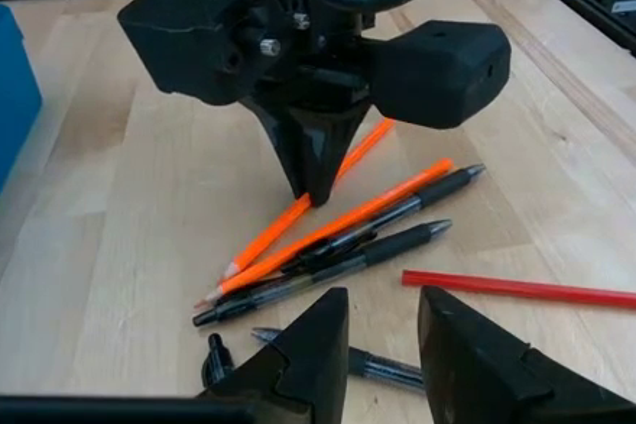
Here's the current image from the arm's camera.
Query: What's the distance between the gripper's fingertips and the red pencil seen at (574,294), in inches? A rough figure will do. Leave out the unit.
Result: 6
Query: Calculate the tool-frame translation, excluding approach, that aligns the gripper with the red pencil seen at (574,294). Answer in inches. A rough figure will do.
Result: 4 to the right and 2 down
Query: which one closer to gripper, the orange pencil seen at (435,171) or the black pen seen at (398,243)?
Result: black pen
